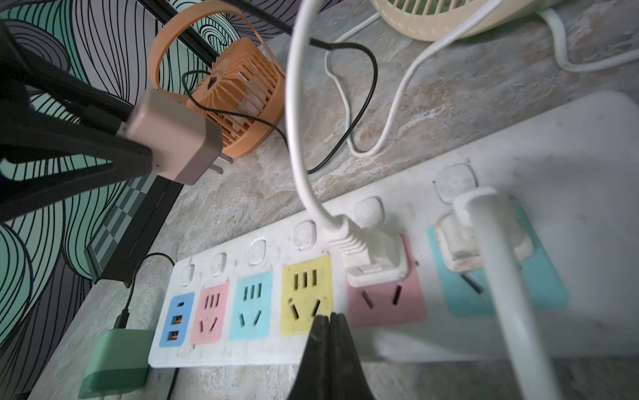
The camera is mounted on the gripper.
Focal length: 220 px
- How much reach is still needed along the approach axis to get level with the yellow socket, in centimetres? Leave out the unit.
= 2.6
- Horizontal alignment with the yellow socket requires moving which way, left or right?
= left
- how much up/down does the arm need to go, in the tool frame, to face the green plug block straight on
I need it in centimetres.
= 12.9 down
- If the hand keeps moving straight where it points, how far until the fingertips are level with the green plug block, in centimetres? Leave out the unit.
= 5.8
- How far do I need to slide sideways to line up with the green plug block, in centimetres?
= 19.6 left
